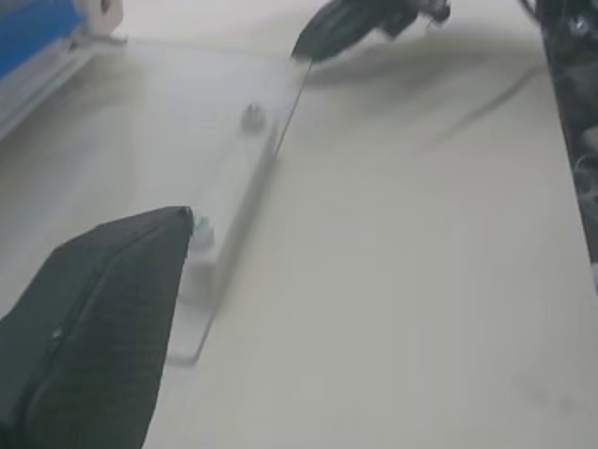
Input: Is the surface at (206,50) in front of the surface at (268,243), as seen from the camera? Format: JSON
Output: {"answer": false}
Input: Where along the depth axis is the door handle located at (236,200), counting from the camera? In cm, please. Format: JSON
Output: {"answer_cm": 31.8}
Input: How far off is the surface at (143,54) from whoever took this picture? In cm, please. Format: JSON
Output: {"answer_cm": 45.4}
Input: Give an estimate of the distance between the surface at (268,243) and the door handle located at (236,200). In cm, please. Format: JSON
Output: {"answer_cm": 3.0}
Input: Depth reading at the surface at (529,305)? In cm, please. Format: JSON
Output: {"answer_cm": 27.7}
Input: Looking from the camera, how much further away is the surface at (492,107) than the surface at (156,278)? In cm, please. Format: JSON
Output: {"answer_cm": 31.8}
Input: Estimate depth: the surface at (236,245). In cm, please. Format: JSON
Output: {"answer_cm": 30.0}
